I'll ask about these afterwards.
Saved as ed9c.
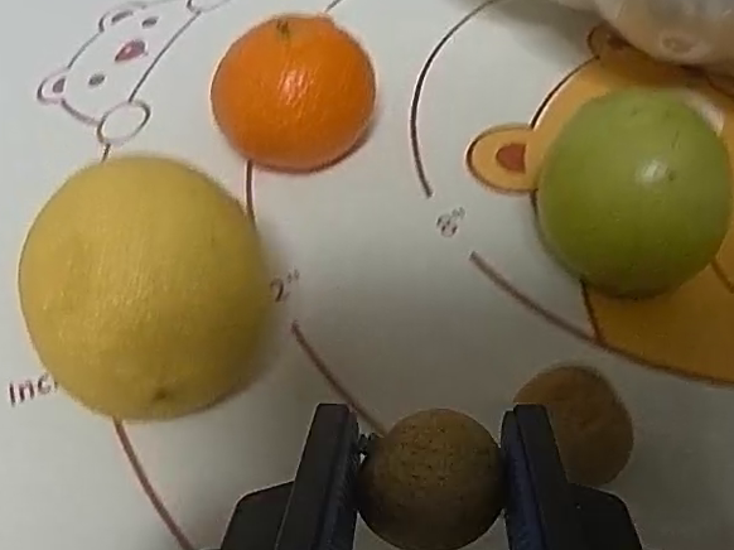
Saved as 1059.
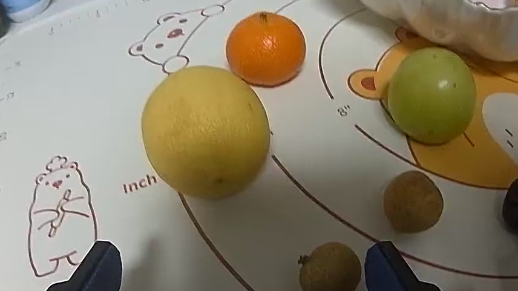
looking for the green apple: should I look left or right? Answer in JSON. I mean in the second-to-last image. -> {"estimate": "right"}
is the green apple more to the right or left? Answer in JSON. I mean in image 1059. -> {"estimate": "right"}
